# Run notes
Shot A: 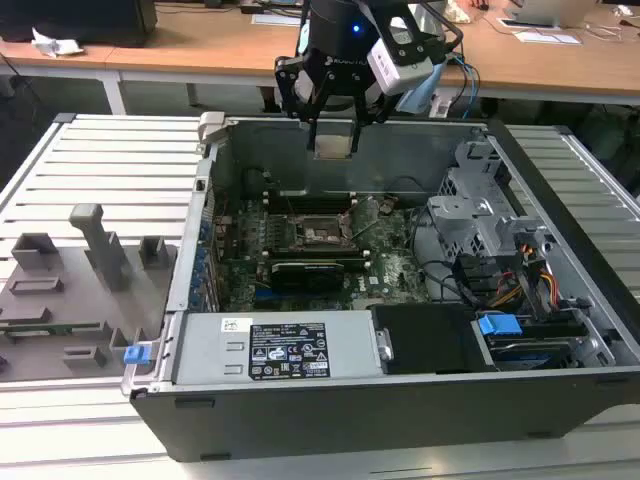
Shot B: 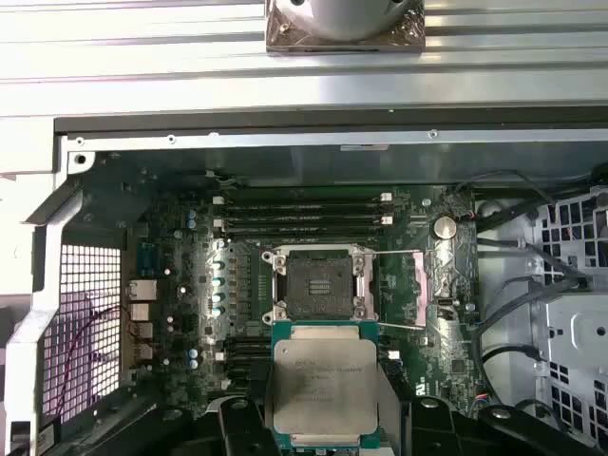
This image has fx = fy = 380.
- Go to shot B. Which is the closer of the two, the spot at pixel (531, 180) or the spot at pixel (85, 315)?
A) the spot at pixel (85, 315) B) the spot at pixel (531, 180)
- A) the spot at pixel (85, 315)
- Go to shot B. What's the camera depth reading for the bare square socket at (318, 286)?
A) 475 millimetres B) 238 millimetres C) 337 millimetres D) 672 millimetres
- C) 337 millimetres
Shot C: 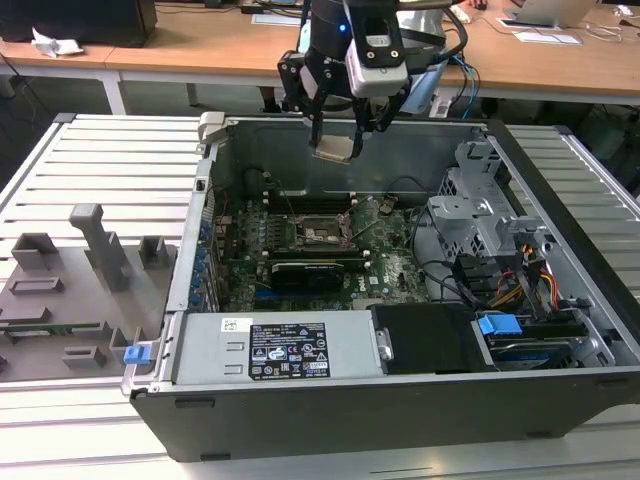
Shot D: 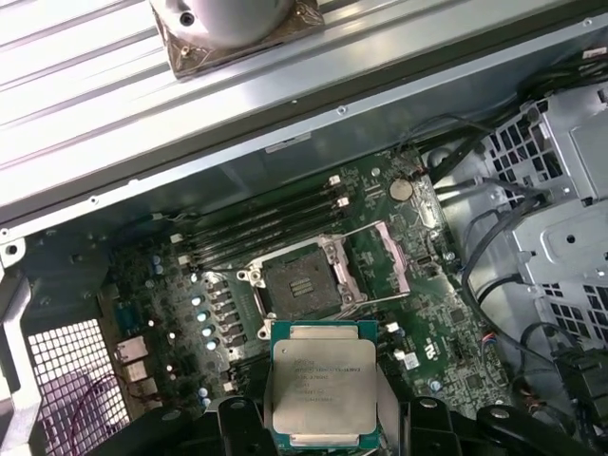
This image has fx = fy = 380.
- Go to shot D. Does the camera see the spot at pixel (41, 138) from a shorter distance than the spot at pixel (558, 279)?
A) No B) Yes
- A) No
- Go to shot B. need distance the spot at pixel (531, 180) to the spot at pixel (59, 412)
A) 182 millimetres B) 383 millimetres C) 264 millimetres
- B) 383 millimetres
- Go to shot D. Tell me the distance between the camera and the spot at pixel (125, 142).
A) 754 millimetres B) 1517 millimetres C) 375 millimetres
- C) 375 millimetres
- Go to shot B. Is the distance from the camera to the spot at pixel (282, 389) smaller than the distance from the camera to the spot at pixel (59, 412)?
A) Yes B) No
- A) Yes
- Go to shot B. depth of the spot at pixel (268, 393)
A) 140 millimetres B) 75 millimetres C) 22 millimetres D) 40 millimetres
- A) 140 millimetres
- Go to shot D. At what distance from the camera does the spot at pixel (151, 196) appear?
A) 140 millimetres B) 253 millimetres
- B) 253 millimetres
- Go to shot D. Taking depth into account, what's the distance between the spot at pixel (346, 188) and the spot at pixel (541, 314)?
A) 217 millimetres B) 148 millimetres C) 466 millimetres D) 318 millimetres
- A) 217 millimetres
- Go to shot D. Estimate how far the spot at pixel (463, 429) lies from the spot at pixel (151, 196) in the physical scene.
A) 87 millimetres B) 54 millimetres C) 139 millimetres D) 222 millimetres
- D) 222 millimetres
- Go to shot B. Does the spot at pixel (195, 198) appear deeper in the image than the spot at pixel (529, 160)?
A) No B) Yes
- B) Yes
